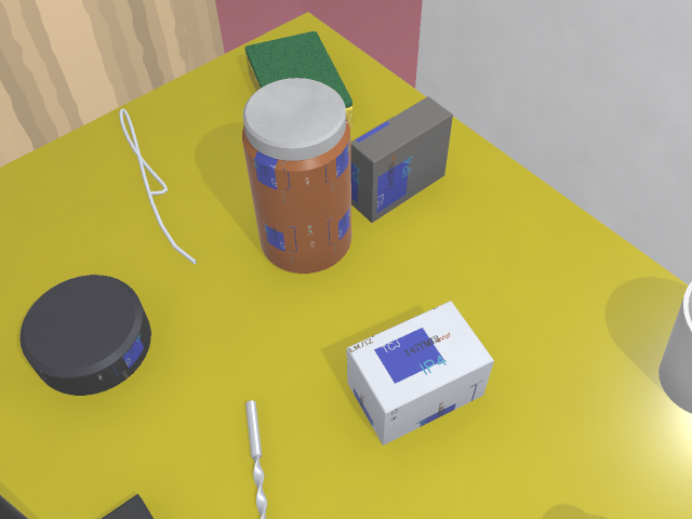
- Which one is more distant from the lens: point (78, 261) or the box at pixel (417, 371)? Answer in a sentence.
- That's point (78, 261).
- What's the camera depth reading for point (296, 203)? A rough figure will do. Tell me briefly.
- Close to 499 mm.
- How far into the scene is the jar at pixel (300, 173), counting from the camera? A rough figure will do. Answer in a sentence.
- The camera is 476 mm from the jar at pixel (300, 173).
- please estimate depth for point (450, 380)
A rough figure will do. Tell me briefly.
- Around 458 mm.
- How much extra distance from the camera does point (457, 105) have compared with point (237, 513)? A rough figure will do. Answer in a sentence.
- The gap is 516 mm.
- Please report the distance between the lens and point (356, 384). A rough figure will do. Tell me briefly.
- About 490 mm from the camera.
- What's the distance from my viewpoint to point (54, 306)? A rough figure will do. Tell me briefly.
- Looks like 516 mm.
